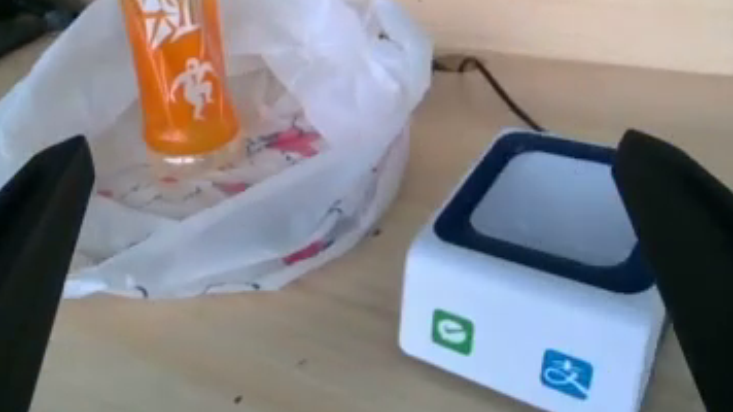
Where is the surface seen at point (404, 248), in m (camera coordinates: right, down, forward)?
(0.020, 0.023, 0.380)

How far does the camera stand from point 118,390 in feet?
0.98

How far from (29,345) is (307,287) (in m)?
0.27

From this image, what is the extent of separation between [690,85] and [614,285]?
0.36m

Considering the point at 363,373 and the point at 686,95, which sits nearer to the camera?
the point at 363,373

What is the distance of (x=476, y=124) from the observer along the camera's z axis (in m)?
0.52

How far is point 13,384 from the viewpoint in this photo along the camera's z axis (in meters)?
0.08

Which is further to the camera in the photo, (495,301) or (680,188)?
(495,301)

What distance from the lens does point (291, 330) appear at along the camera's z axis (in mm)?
327

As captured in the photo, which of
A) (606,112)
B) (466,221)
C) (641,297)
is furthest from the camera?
(606,112)

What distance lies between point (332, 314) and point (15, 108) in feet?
0.83

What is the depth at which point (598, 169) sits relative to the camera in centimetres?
32.2

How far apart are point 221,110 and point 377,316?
202 mm

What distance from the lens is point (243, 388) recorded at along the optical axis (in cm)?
29.8

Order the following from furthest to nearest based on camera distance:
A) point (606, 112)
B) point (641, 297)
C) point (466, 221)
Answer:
point (606, 112), point (466, 221), point (641, 297)

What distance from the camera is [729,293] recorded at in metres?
0.09

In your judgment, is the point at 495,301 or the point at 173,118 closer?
the point at 495,301

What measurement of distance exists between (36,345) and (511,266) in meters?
0.21

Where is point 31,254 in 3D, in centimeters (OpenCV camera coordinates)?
(-4.5, 0.7, 8.7)

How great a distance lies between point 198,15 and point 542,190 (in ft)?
0.80

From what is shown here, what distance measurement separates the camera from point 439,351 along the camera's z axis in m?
0.30

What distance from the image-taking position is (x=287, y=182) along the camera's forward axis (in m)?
0.37

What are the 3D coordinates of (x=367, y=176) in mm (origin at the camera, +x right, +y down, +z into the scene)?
(-1, -17, 396)
